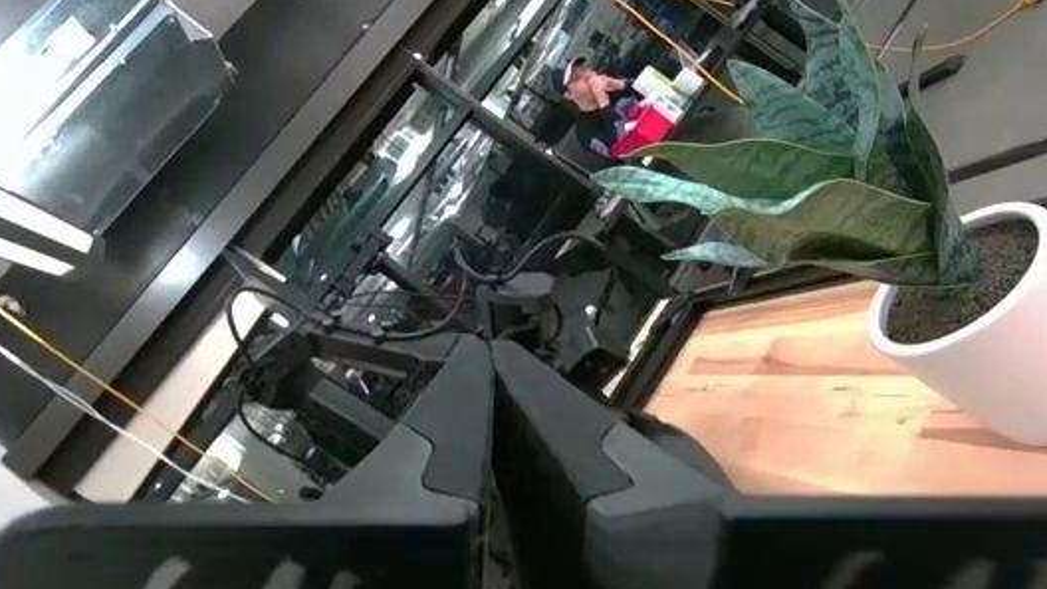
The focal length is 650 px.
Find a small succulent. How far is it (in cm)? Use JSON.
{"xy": [823, 195], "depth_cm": 26.9}
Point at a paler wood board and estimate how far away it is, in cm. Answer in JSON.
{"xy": [806, 411], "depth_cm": 49.6}
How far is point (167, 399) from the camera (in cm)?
362.7
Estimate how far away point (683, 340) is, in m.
0.82
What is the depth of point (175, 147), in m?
3.82
